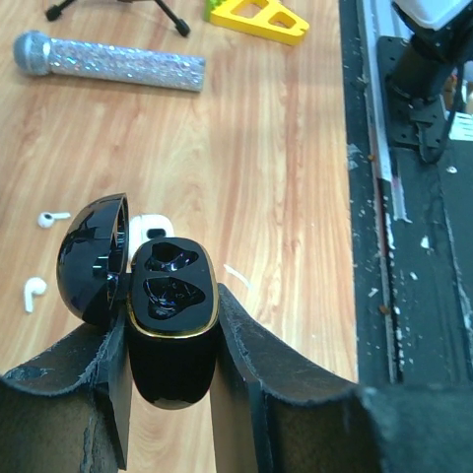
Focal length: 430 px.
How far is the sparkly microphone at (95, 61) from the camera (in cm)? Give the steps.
Physical span: about 22.6 cm
Edge pixels: (14, 49), (203, 79)
Span in the image = sqrt((203 - 14)^2 + (79 - 49)^2) = 191 px
Distance = focal length * physical span / span in the image = 430 * 22.6 / 191 = 50.9 cm
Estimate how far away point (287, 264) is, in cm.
41.6
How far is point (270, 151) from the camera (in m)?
0.487
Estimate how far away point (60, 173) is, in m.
0.461
